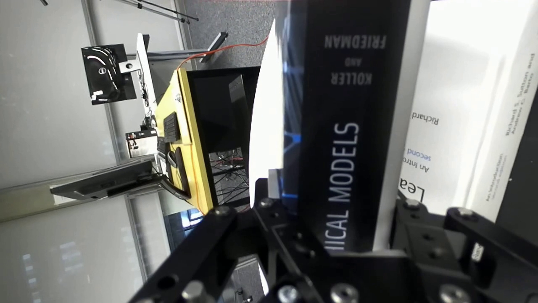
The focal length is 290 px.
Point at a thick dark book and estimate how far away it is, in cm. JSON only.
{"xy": [352, 40], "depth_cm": 9.5}
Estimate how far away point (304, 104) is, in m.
0.103
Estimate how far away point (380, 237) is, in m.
0.124
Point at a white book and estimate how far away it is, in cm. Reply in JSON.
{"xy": [475, 91], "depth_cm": 18.8}
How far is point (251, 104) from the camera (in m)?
1.308
